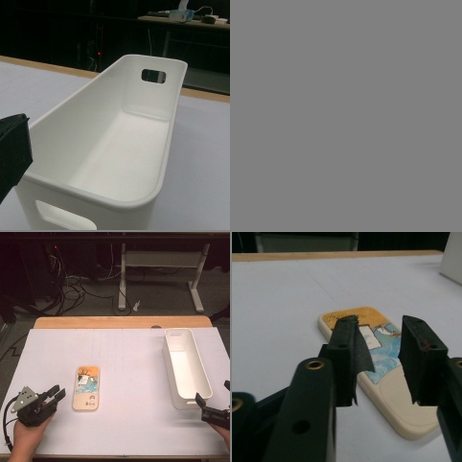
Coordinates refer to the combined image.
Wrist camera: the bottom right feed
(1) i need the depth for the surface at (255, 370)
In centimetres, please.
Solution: 18.9 centimetres
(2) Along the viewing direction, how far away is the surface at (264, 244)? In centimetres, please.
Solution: 156.2 centimetres
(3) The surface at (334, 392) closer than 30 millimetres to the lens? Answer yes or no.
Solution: no
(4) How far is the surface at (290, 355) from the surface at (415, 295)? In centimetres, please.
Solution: 23.8 centimetres
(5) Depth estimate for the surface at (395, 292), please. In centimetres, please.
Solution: 34.2 centimetres
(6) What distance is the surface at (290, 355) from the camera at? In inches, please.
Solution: 8.2 inches
